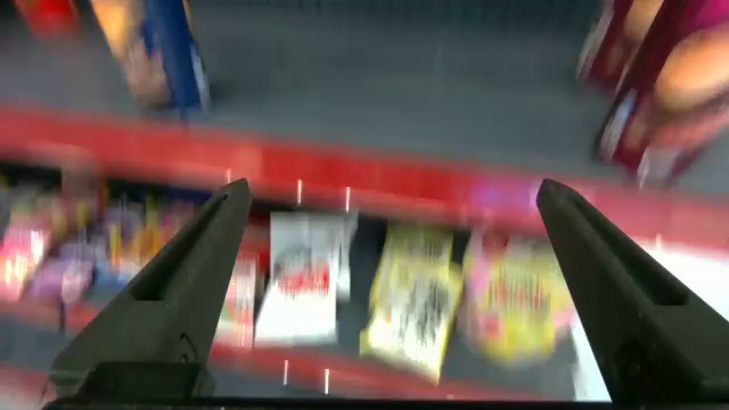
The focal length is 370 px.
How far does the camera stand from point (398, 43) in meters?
0.469

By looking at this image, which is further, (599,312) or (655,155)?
(655,155)

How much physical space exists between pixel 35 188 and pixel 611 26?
45.27 inches

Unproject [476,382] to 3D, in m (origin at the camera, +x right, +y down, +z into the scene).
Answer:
(0.174, 0.274, 0.590)

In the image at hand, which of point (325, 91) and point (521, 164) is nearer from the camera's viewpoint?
point (521, 164)

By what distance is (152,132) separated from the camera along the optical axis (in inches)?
12.39

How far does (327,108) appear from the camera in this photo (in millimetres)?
344

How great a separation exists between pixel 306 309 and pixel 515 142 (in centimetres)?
46.2

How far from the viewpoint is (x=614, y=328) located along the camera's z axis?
0.085 m

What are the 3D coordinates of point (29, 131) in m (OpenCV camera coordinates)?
(-0.306, -0.069, 0.339)

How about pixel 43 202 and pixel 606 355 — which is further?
pixel 43 202

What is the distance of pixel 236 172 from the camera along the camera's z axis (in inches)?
12.31

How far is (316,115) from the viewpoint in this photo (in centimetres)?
33.3

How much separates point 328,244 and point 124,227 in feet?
1.431

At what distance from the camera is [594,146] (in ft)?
1.007

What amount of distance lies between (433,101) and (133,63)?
251 mm

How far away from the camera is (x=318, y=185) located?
0.303m

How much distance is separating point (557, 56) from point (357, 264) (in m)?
0.479

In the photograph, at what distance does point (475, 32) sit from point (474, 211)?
1.058ft

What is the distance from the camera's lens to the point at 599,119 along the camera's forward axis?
34.0 cm

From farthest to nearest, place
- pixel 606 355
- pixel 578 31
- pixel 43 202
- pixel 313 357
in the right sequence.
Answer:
1. pixel 43 202
2. pixel 313 357
3. pixel 578 31
4. pixel 606 355

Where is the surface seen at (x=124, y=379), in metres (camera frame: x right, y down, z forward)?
(-0.039, 0.028, 0.061)

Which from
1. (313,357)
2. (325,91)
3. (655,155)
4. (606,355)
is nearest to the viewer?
(606,355)
